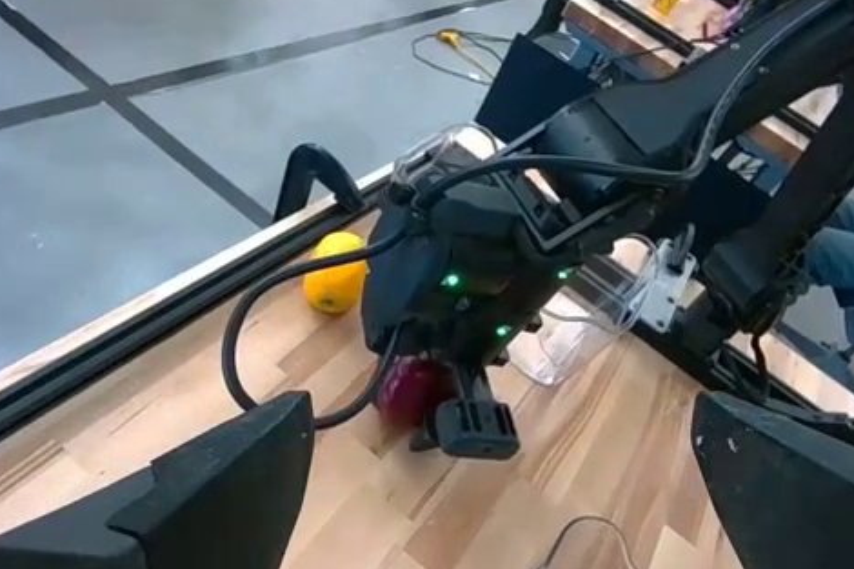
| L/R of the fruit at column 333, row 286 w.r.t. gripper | left |
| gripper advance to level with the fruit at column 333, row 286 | 0.380 m |
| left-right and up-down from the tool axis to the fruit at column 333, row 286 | 0.115 m left, 0.088 m down |
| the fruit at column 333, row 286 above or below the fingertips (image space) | above |
